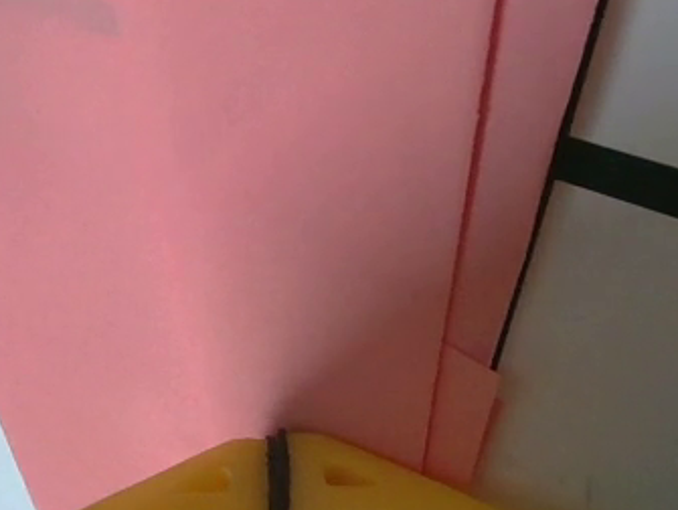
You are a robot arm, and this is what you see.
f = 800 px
nearest pick (the spot at pixel (181, 444), the spot at pixel (549, 229)) = spot at pixel (549, 229)
nearest pick (the spot at pixel (73, 189), the spot at pixel (343, 498)) = spot at pixel (343, 498)
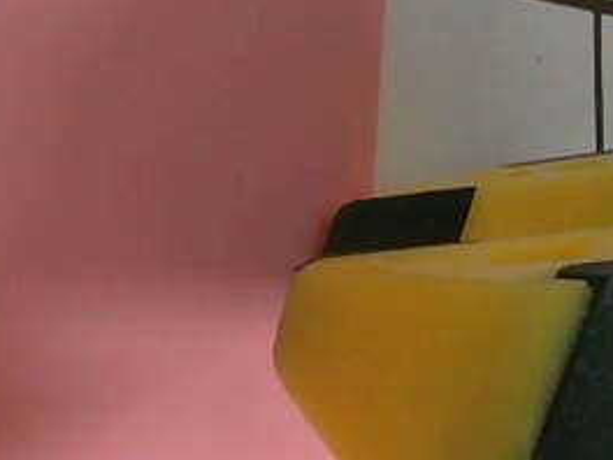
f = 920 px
nearest pick (the spot at pixel (551, 340), the spot at pixel (103, 247)) = spot at pixel (551, 340)
nearest pick (the spot at pixel (491, 442), the spot at pixel (372, 8)) = spot at pixel (491, 442)
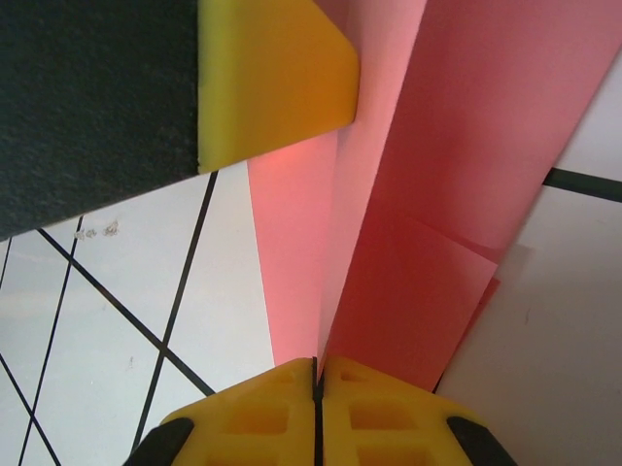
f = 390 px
nearest pick (the spot at pixel (82, 41), the spot at pixel (128, 299)) = spot at pixel (82, 41)
nearest pick (the spot at pixel (486, 63), the spot at pixel (193, 269)) = spot at pixel (486, 63)
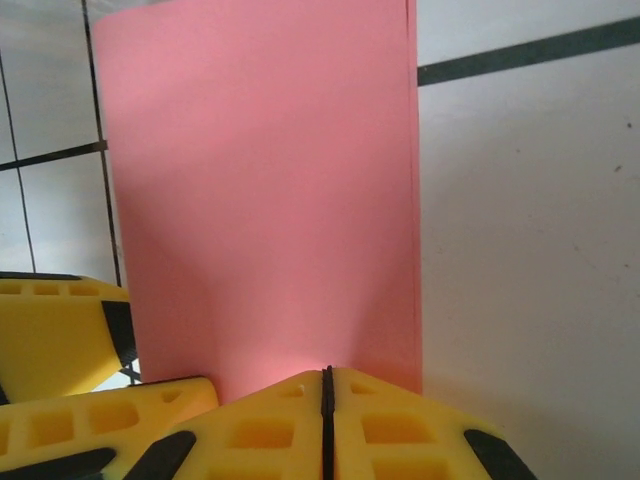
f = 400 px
nearest pick (the spot at pixel (506, 213), the spot at pixel (58, 216)) = spot at pixel (506, 213)
nearest pick (the spot at pixel (108, 309), the spot at pixel (624, 438)) = spot at pixel (624, 438)
